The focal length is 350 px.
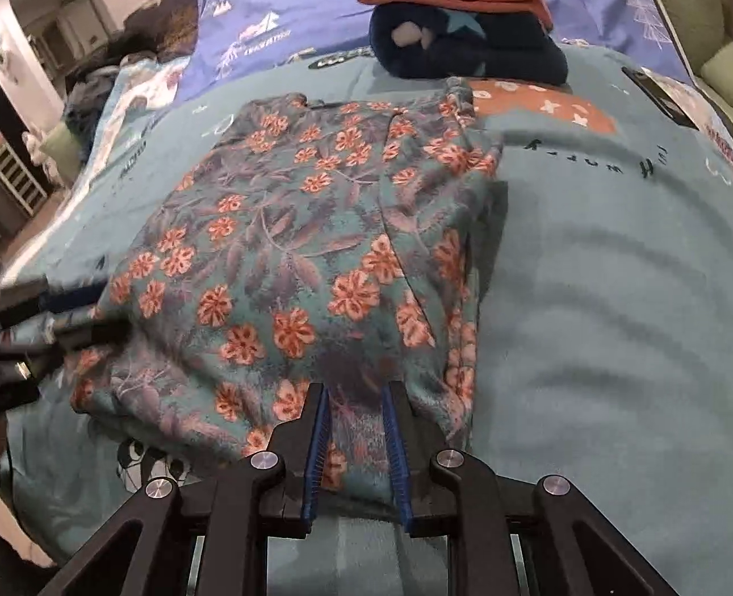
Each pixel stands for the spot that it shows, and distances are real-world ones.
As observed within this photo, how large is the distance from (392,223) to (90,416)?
7.83 inches

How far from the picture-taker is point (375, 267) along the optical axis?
0.12m

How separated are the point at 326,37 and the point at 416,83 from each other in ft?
1.80

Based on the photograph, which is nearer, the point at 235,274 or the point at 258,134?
the point at 235,274

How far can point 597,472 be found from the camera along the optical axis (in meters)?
0.09

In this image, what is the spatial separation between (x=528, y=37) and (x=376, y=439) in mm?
356

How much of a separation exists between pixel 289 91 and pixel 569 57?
393mm

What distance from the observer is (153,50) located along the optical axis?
968 millimetres

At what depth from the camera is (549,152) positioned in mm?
188

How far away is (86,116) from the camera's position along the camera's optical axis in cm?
84.1

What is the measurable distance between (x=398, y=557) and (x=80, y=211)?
1.06m

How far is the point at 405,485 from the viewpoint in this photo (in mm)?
70

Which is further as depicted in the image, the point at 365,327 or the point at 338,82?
the point at 338,82

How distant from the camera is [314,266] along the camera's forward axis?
13.3cm

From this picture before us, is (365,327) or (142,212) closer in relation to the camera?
(365,327)

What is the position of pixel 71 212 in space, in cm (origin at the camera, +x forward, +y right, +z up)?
(74.1, -86.7, 25.8)

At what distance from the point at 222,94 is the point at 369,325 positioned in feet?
1.72

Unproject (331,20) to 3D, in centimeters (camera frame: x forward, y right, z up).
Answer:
(66.7, -8.2, 68.9)

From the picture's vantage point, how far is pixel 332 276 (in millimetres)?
127

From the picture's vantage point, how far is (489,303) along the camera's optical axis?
139 mm

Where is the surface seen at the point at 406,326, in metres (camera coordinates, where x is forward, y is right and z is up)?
(0.109, 0.012, -0.009)

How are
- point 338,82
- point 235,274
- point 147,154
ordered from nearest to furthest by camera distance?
1. point 235,274
2. point 338,82
3. point 147,154

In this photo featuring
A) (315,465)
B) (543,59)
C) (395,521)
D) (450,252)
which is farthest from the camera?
(543,59)
